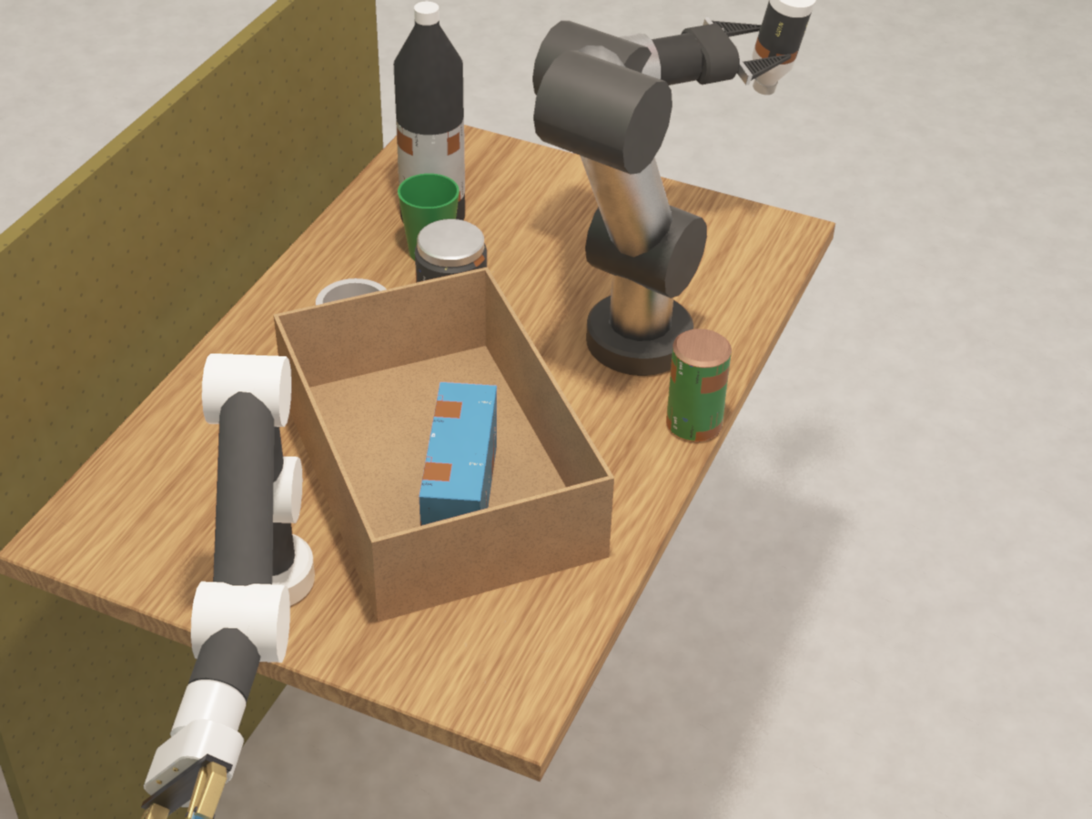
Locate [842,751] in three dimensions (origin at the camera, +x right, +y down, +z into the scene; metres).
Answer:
(0.484, 0.558, 2.708)

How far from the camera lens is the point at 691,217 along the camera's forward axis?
190.5 cm

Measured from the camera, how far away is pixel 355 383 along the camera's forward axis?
6.505 ft

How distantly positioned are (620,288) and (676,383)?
0.514ft

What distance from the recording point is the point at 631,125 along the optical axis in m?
1.657

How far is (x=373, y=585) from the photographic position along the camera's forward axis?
1.682 m

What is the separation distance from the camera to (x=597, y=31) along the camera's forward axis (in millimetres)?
1955

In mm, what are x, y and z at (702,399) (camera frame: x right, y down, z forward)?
(178, -11, 1874)

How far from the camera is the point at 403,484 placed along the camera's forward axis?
185.7 cm

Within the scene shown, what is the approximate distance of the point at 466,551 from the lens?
169.3 cm

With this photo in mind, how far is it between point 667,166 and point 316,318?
7.138 ft

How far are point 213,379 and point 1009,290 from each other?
2.486m

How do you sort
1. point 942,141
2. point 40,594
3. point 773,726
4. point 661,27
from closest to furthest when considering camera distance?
point 40,594 → point 773,726 → point 942,141 → point 661,27

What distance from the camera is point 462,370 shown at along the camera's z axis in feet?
6.574

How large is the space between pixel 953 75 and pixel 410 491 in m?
2.892

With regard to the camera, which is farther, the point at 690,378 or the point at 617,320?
the point at 617,320

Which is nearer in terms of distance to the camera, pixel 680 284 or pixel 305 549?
pixel 305 549

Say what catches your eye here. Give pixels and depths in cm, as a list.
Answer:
- bottle (781, 38): 203.0 cm
- box (460, 452): 176.1 cm
